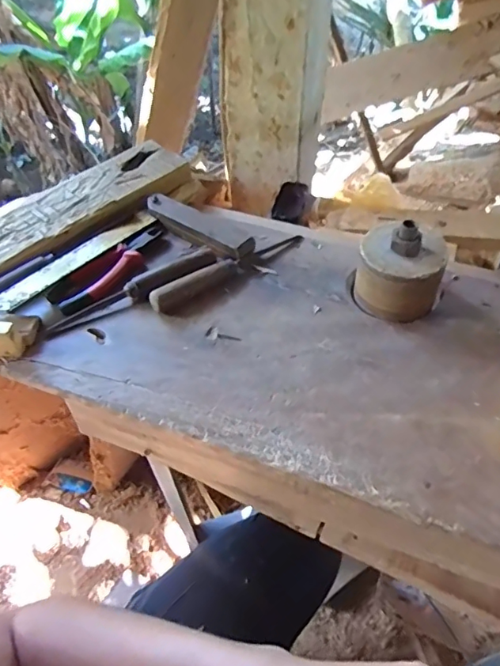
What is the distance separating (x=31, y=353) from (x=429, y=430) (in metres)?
0.473

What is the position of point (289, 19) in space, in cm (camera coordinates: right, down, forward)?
(6.0, -47.2, 74.0)

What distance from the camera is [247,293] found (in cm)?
65.3

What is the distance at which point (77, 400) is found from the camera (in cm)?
58.4

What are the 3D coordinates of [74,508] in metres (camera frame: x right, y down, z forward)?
(-0.454, 0.454, 1.274)

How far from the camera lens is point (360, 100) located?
1841 millimetres

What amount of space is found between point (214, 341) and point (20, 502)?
3.357 feet

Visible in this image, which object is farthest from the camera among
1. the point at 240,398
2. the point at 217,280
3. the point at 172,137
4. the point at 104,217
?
the point at 172,137

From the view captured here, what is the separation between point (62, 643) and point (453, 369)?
0.457 m

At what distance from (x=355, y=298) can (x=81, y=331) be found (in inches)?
13.94

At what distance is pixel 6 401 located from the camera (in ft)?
3.576

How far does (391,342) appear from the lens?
0.584 metres

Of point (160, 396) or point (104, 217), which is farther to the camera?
point (104, 217)

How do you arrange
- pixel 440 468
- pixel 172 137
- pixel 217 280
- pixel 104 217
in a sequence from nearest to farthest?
pixel 440 468
pixel 217 280
pixel 104 217
pixel 172 137

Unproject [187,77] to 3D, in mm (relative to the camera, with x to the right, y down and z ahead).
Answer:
(-133, -538, 1037)

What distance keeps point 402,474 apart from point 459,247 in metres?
0.418

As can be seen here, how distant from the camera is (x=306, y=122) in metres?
0.878

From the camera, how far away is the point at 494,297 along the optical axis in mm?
621

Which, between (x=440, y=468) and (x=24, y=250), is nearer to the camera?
(x=440, y=468)

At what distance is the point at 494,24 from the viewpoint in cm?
188.4

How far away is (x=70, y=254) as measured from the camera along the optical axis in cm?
68.3

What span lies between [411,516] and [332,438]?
10.2 cm

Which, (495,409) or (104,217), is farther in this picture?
(104,217)
